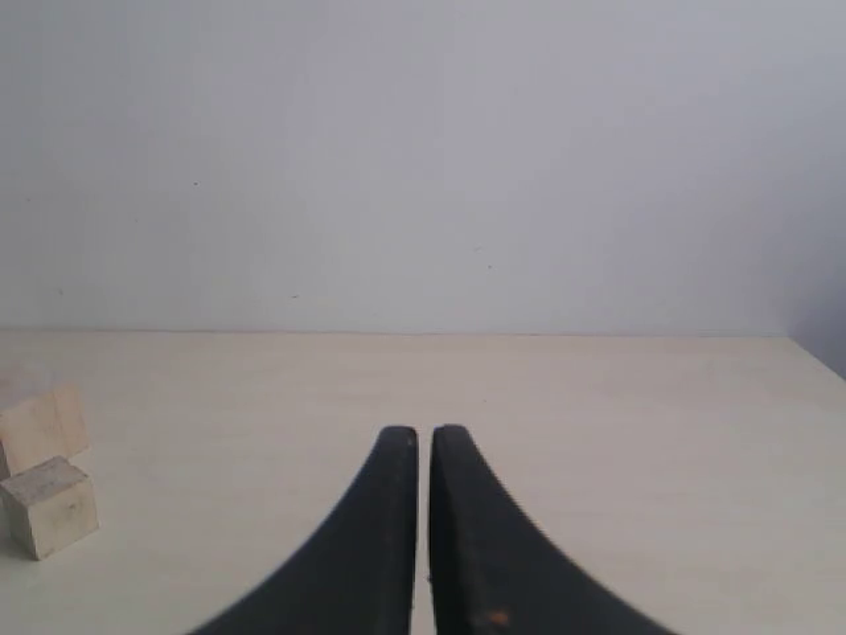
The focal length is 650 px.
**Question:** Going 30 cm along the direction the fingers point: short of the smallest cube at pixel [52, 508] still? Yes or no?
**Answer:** no

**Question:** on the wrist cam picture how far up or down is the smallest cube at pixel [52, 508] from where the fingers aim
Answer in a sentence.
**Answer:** The up/down move of the end effector in its own frame that lines it up with the smallest cube at pixel [52, 508] is 19.2 cm down.

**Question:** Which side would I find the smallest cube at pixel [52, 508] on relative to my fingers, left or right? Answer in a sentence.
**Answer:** The lateral correction needed for the smallest cube at pixel [52, 508] is to the left.

